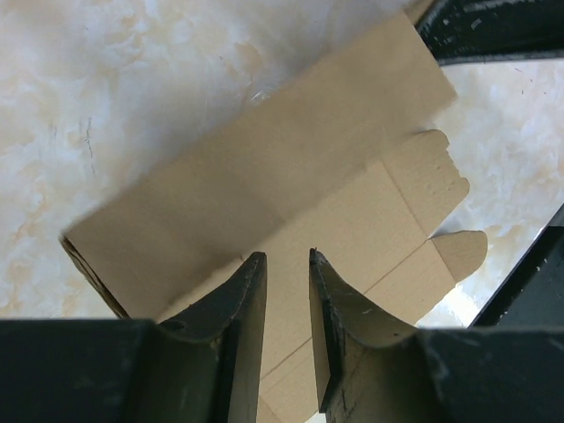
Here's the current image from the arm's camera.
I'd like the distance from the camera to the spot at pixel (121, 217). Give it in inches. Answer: 5.4 inches
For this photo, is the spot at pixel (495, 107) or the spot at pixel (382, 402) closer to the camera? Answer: The spot at pixel (382, 402)
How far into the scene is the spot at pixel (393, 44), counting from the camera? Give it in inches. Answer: 6.2 inches
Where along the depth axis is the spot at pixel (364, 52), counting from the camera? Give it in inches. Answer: 6.1 inches
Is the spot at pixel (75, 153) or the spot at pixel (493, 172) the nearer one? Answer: The spot at pixel (75, 153)
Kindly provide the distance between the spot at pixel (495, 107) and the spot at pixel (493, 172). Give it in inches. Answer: 2.1 inches
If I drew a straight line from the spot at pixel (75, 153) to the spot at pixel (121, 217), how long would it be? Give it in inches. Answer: 4.1 inches
